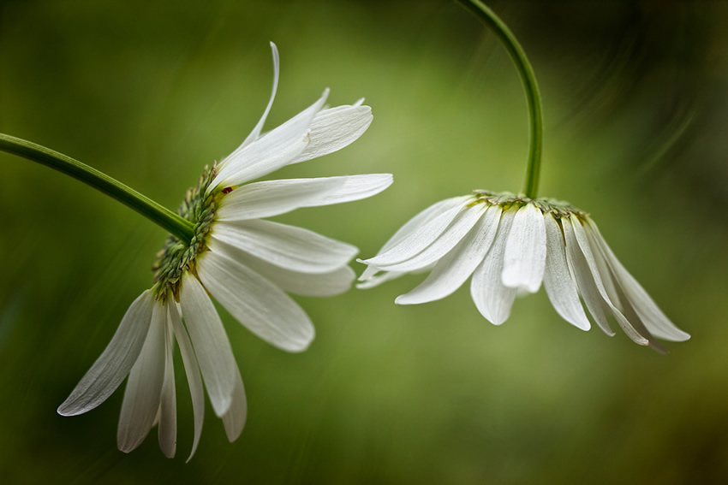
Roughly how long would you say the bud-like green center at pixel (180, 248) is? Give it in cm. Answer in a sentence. The longest side of the bud-like green center at pixel (180, 248) is approximately 2 cm.
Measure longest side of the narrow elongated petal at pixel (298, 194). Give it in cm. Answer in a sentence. Measured end to end, the narrow elongated petal at pixel (298, 194) is approximately 2 cm.
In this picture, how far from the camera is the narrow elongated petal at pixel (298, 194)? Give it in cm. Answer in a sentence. In this image, the depth of the narrow elongated petal at pixel (298, 194) is roughly 9 cm.
